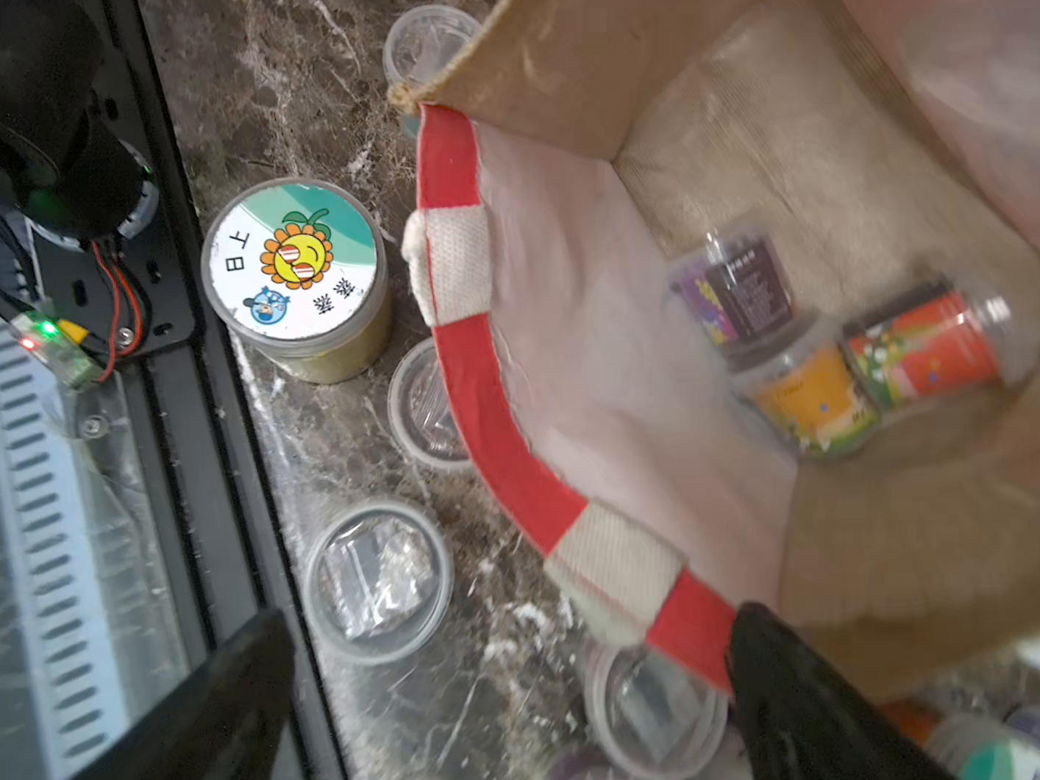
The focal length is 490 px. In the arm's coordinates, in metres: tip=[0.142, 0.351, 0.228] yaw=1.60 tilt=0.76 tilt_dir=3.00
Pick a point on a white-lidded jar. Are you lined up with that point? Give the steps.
White-lidded jar: at (293, 246)
Going straight down, the gripper lands at: (454, 547)
Offset right in the picture ≈ -0.087 m
Offset up in the picture ≈ 0.135 m
Picture right, in the arm's axes = (cos(yaw), sin(yaw)) = (cos(1.60), sin(1.60)) = (-0.029, 1.000)
Picture up, in the arm's axes = (-sin(yaw), cos(yaw)) = (-1.000, -0.029)
Move = offset right × picture right + offset up × picture up = -0.087 × (-0.029, 1.000) + 0.135 × (-1.000, -0.029) = (-0.132, -0.091) m
New position = tip + move = (0.142, 0.351) + (-0.132, -0.091) = (0.010, 0.260) m
Length of the move = √((-0.132)² + (-0.091)²) = 0.160 m
Lined up (within 0.02 m)? 0.160 ≥ 0.02, so no
